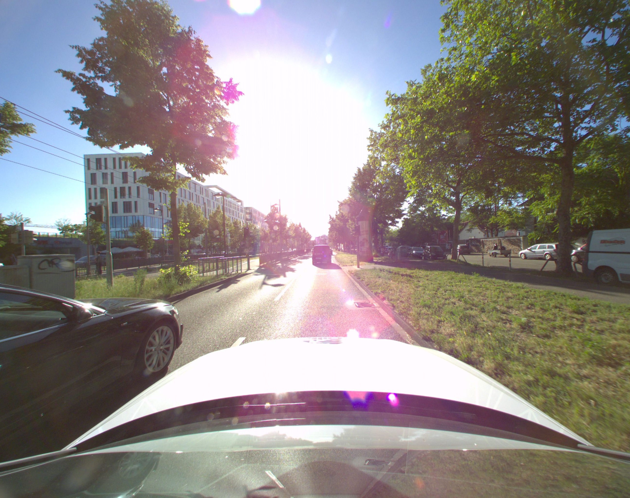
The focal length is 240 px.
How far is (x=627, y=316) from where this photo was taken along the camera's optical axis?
13.0 ft

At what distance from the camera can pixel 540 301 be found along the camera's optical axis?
5147 mm

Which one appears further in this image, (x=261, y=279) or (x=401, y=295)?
(x=261, y=279)

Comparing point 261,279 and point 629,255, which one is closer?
point 629,255

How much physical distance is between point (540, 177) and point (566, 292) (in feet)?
51.2

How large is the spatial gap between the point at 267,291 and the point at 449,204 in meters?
18.4

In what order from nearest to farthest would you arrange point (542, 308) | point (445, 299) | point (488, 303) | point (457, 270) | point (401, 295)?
point (542, 308), point (488, 303), point (445, 299), point (401, 295), point (457, 270)

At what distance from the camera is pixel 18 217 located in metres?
55.3

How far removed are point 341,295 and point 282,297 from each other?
199cm

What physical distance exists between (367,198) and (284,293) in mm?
21912

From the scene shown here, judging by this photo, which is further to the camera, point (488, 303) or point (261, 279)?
point (261, 279)

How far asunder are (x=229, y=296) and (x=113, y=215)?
218ft

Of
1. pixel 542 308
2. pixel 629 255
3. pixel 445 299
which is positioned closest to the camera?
pixel 542 308

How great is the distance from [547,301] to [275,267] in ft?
57.8

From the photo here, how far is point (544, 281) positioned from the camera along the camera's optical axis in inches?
327

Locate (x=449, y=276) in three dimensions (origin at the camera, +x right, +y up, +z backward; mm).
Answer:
(5355, -1152, -9683)

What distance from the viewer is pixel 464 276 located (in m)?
9.45

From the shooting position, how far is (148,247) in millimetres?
38820

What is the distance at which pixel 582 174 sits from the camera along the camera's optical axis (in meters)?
18.6

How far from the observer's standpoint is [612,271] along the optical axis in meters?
7.53

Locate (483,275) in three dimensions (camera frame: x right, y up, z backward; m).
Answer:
(7.25, -1.21, -10.44)

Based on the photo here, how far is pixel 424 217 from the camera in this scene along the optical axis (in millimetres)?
53651

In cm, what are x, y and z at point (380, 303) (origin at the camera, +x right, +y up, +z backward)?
(160, -146, -622)
